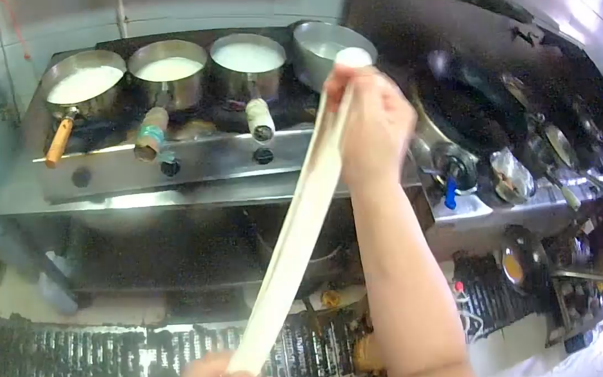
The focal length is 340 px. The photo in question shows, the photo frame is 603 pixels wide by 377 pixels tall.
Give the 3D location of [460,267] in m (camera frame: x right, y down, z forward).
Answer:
(0.870, 0.397, 1.661)

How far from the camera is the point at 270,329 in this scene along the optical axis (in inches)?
13.63

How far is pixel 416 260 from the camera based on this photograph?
1.019 feet

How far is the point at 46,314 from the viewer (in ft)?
3.483

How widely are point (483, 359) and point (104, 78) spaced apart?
1.729 m

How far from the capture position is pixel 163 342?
1.205m

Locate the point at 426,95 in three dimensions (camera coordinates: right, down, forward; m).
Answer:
(0.448, -0.314, 1.111)

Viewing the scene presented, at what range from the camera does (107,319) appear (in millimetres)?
1194

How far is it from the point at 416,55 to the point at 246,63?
691 millimetres

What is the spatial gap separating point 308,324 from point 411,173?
0.752m

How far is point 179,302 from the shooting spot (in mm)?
1263

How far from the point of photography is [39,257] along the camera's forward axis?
946 millimetres

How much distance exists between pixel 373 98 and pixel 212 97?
1.838 feet

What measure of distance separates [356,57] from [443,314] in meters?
0.268

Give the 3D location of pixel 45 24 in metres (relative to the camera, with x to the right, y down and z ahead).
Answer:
(-0.933, -0.660, 0.935)

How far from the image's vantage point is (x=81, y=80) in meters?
0.661

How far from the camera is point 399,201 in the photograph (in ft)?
1.020
